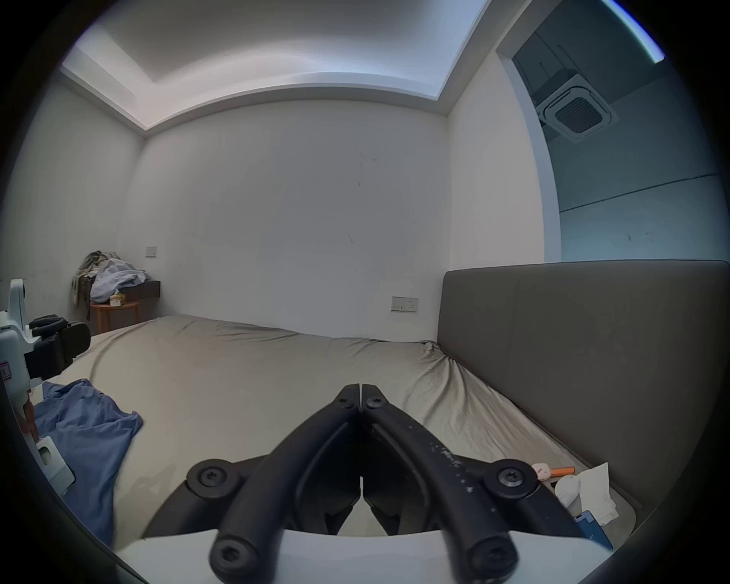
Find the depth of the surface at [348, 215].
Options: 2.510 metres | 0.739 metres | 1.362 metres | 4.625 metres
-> 1.362 metres
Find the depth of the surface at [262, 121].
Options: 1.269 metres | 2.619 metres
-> 1.269 metres
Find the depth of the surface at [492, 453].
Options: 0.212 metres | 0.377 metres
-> 0.377 metres
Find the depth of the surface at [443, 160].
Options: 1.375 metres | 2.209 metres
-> 1.375 metres
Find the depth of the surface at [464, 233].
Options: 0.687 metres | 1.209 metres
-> 1.209 metres
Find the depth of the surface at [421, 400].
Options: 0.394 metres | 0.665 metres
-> 0.665 metres
